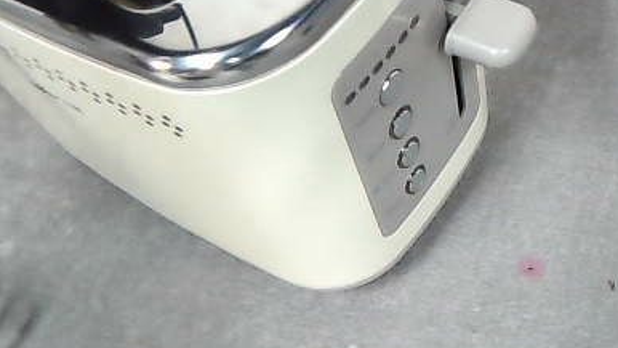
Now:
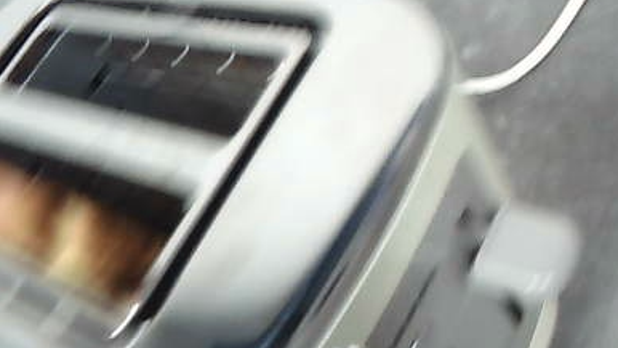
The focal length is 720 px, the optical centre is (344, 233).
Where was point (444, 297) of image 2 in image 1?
[417, 50]
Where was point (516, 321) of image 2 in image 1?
[459, 109]
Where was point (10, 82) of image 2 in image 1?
out of view
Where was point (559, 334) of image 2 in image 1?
[481, 153]
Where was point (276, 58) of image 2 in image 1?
out of view
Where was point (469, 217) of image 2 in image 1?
out of view
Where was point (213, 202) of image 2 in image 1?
out of view
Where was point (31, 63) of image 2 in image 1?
out of view
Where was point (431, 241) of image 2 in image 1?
out of view
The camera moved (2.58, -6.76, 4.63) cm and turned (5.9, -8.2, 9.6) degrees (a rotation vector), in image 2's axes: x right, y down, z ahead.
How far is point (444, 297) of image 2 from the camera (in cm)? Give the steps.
Same point in image 1: (417, 50)
Lens distortion: small
With the camera's turn undone = (417, 50) rotated by (-5.9, 8.2, -9.6) degrees = (494, 106)
Shift in y = 106 - 297 = -191 px
Pixels from centre = 106 - 233 = -127 px
Depth = (focal length × move down - pixels from centre × move ahead) / shift = (720 × (-6.76) - (-127) × 4.63) / (-191) = (-4867.2 - (-588.01)) / (-191) = -4279.19 / (-191) = 22.4 cm
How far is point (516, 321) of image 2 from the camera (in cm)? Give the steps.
Same point in image 1: (459, 109)
Lens distortion: small
With the camera's turn undone = (459, 109) rotated by (-5.9, 8.2, -9.6) degrees = (548, 155)
Shift in y = 155 - 321 = -166 px
Pixels from centre = 155 - 233 = -78 px
Depth = (focal length × move down - pixels from centre × move ahead) / shift = (720 × (-6.76) - (-78) × 4.63) / (-166) = (-4867.2 - (-361.14)) / (-166) = -4506.06 / (-166) = 27.1 cm
